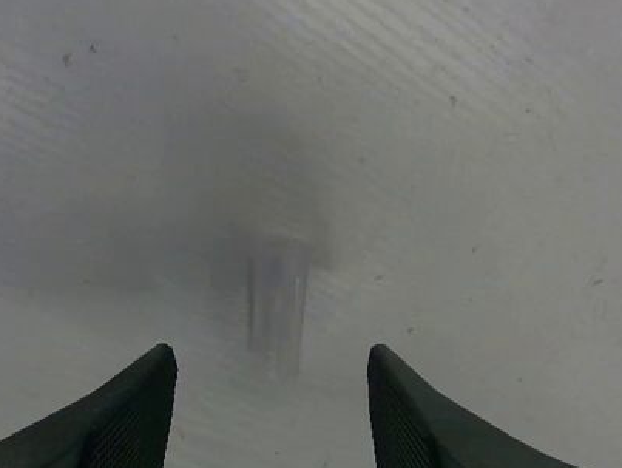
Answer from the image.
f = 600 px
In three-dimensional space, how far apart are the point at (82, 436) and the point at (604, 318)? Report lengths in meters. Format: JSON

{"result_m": 0.166}

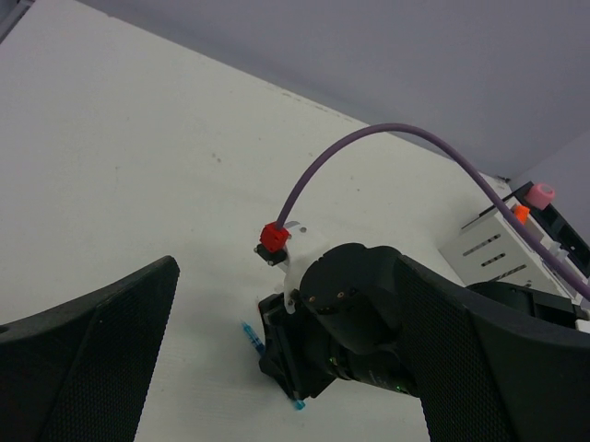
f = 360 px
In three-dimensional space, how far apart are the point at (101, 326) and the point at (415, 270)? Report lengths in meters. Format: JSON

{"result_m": 0.100}

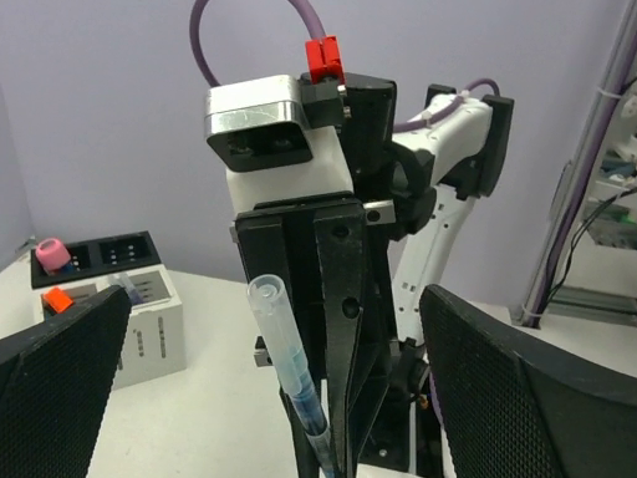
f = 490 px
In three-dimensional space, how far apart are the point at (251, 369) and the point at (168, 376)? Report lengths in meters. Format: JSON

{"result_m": 0.127}

